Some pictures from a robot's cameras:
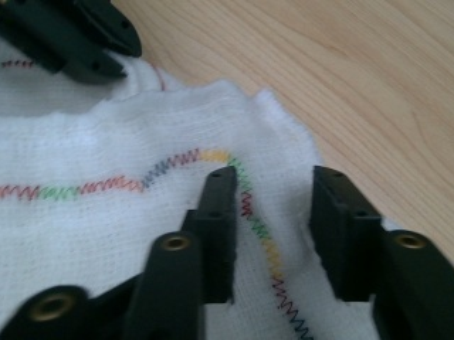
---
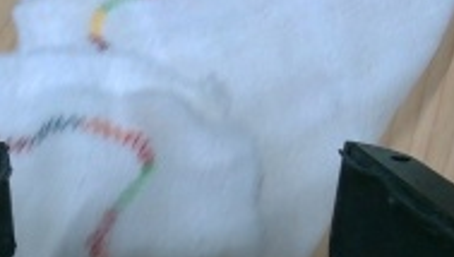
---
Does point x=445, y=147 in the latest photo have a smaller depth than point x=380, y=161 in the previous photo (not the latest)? no
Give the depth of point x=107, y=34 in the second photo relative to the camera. 172 millimeters
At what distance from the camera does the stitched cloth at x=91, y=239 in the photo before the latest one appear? 89 millimeters
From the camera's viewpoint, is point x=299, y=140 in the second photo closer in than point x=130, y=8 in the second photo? yes
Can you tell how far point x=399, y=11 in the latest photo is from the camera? 177 millimeters
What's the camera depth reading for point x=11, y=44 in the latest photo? 195 millimeters
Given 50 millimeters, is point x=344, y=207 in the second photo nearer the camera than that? no
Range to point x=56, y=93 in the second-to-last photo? 115 millimeters
